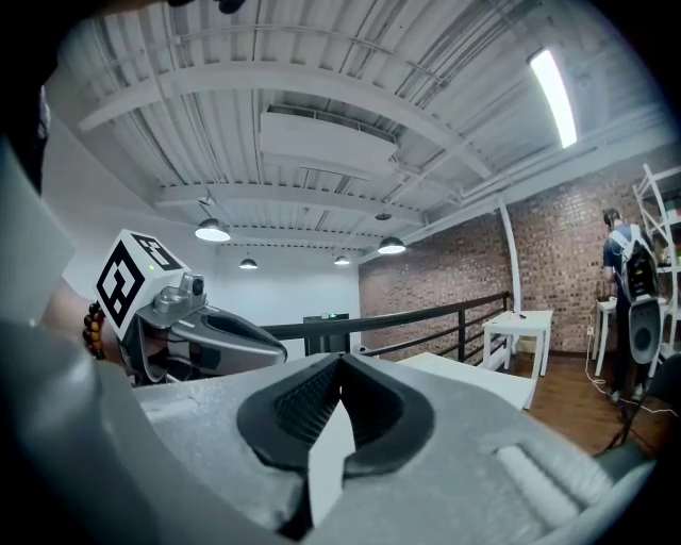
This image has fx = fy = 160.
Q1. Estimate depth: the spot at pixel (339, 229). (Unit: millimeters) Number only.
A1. 4525

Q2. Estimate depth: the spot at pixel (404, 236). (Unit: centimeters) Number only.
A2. 420.2

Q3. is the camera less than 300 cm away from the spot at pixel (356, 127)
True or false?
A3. True.

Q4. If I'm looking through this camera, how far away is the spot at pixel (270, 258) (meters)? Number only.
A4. 5.434

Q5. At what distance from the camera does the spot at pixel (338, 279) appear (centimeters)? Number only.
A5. 636.4

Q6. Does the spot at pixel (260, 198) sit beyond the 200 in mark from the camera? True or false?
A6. False.

